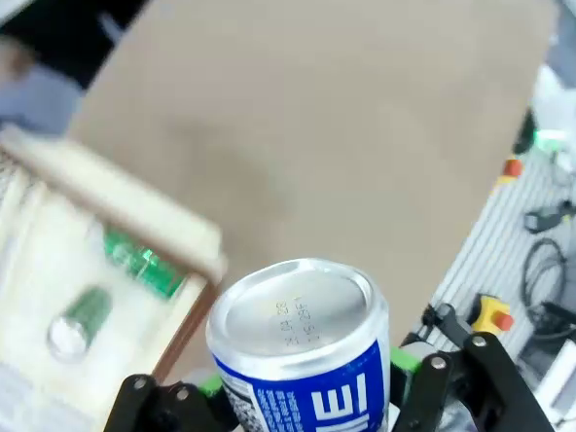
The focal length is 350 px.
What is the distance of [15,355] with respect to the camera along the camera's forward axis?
1.345ft

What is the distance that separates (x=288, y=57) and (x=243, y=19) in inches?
3.26

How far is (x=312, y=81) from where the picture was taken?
17.97 inches

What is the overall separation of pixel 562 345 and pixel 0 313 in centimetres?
127.8

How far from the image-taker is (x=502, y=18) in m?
0.500

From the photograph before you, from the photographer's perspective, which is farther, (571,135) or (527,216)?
(527,216)

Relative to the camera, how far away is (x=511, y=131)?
52.7 centimetres

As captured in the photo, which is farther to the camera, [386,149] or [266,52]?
[386,149]

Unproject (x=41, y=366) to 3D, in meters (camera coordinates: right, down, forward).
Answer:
(-0.392, 0.230, 0.422)

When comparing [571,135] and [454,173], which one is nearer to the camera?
[454,173]

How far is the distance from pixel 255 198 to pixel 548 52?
0.664m

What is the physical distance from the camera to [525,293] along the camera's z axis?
2.481 ft

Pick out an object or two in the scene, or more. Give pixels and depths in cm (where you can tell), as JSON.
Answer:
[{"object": "green can", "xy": [77, 322], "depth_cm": 31.9}, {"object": "blue can", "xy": [299, 353]}]

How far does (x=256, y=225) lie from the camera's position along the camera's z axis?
466 mm

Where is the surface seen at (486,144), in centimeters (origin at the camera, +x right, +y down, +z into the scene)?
(33.3, -12.5, 52.0)

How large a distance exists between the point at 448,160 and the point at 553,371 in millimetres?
746

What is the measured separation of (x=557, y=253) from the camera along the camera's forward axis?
75.9 centimetres

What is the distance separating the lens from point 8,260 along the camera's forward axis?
389 mm
